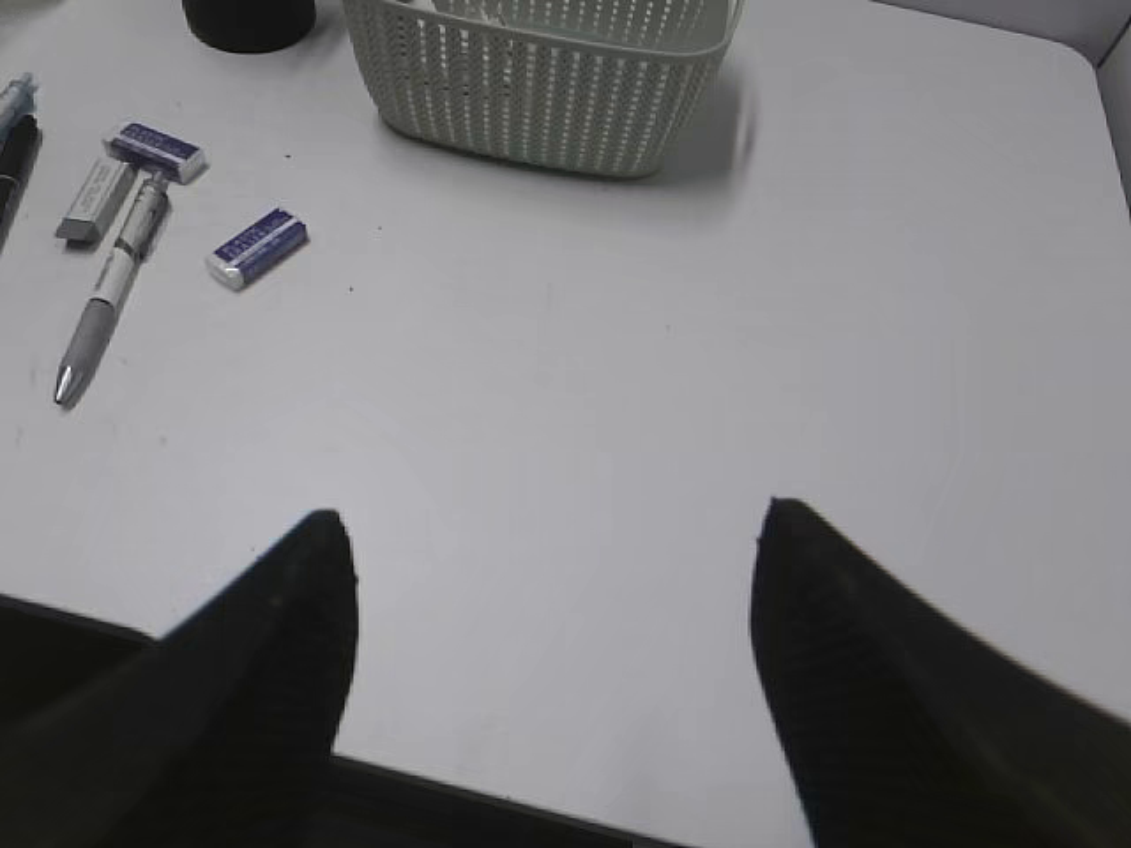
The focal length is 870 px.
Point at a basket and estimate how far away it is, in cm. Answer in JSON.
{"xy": [550, 80], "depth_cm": 43.7}
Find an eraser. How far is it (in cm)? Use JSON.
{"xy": [258, 249], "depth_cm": 42.8}
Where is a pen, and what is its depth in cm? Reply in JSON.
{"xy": [108, 301], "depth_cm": 40.5}
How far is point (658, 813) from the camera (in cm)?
31.2
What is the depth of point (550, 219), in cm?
47.7
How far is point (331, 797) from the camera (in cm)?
30.8
